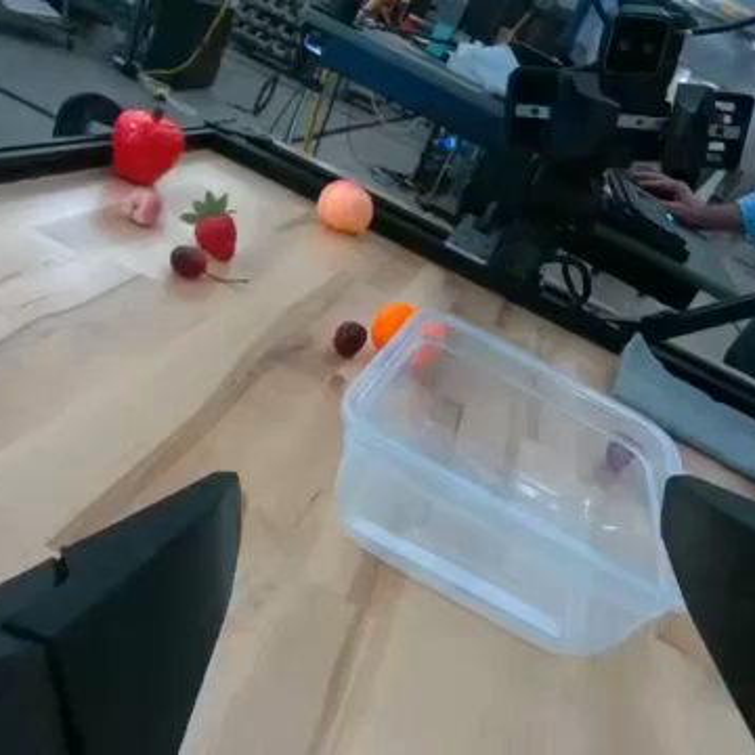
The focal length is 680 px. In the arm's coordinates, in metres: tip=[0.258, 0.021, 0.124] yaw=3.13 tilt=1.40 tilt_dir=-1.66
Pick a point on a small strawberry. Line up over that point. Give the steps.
Small strawberry: at (208, 219)
Spot straight below the gripper: below the image
Gap right in the image ≈ -0.095 m
Gap up in the image ≈ 0.340 m
Image right, in the arm's axes = (cos(yaw), sin(yaw)) = (cos(3.13), sin(3.13)) = (-1.000, 0.012)
Image up, in the arm's axes = (-sin(yaw), cos(yaw)) = (-0.012, -1.000)
Move = gap right × image right + gap up × image up = -0.095 × (-1.000, 0.012) + 0.340 × (-0.012, -1.000) = (0.091, -0.341) m
Target = tip + move = (0.258, 0.021) + (0.091, -0.341) = (0.349, -0.320) m
Length of the move = √(0.091² + (-0.341)²) = 0.353 m
Already lined up (within 0.02 m)? 0.353 ≥ 0.02, so no
